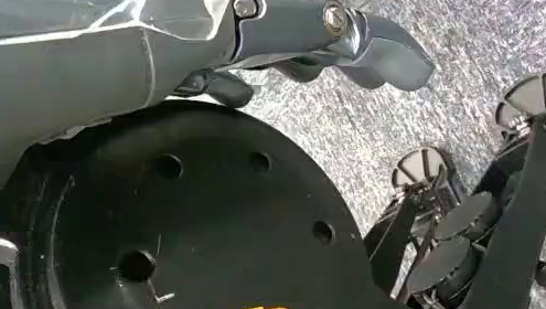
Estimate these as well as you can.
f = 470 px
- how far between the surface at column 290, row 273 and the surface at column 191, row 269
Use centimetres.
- 3.1 centimetres.
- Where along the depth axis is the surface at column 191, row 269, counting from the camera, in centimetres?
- 12.5 centimetres.
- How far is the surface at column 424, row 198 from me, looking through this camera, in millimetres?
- 559 millimetres.
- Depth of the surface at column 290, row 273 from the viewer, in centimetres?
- 13.9 centimetres.
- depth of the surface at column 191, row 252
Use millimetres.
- 127 millimetres.
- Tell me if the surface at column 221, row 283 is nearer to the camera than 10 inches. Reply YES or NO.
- YES.
